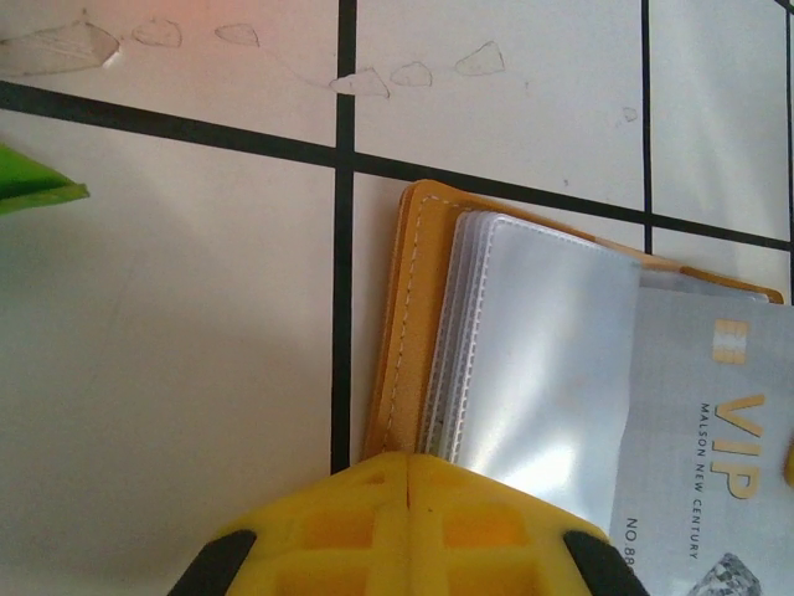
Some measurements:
How far does the arm still need to advance before the fingertips are even with the silver card at (x=713, y=435)? Answer in centimeters. Reply in plain English.
The forward distance from the fingertips along the approach axis to the silver card at (x=713, y=435) is 2.5 centimetres.
On which side, left or right, of the fingers is the silver card at (x=713, y=435)? Reply in plain English.
To grasp the silver card at (x=713, y=435), the jaws have to slide right.
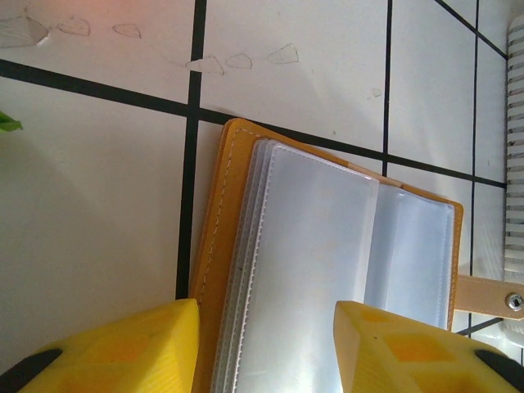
How far does the arm still need to advance before the fingertips are even with the card holder at (x=327, y=270)? Answer in centimeters. Reply in plain English.
The forward distance from the fingertips along the approach axis to the card holder at (x=327, y=270) is 2.4 centimetres.
On which side, left or right, of the fingers is the card holder at (x=327, y=270)? Reply in plain English.
To grasp the card holder at (x=327, y=270), the jaws have to slide right.
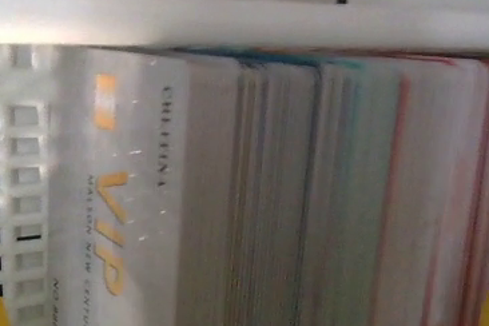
How far does the arm still need to advance before the fingertips are even with the credit cards at (x=364, y=241)? Answer in centimeters. Reply in plain English.
The forward distance from the fingertips along the approach axis to the credit cards at (x=364, y=241) is 1.5 centimetres.
On which side, left or right, of the fingers is the credit cards at (x=364, y=241)? Reply in plain English.
To grasp the credit cards at (x=364, y=241), the jaws have to slide right.
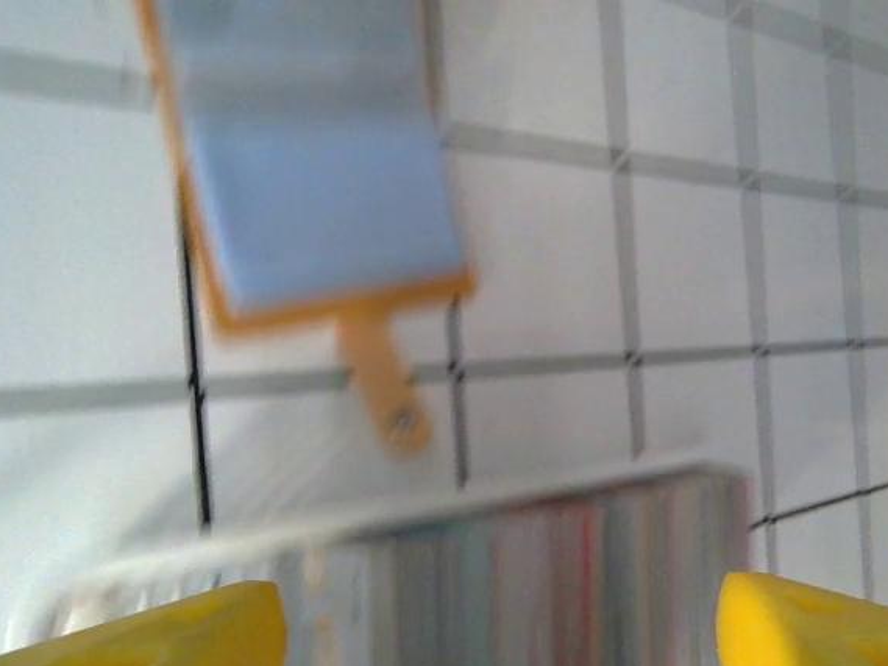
How far does the arm still need to advance before the fingertips are even with the edge-on grey-white credit cards at (x=531, y=579)? Answer in centimeters. Reply in plain English.
The forward distance from the fingertips along the approach axis to the edge-on grey-white credit cards at (x=531, y=579) is 8.8 centimetres.
On which side, left or right, of the fingers is the edge-on grey-white credit cards at (x=531, y=579)? Reply in plain English.
To grasp the edge-on grey-white credit cards at (x=531, y=579), the jaws have to slide right.
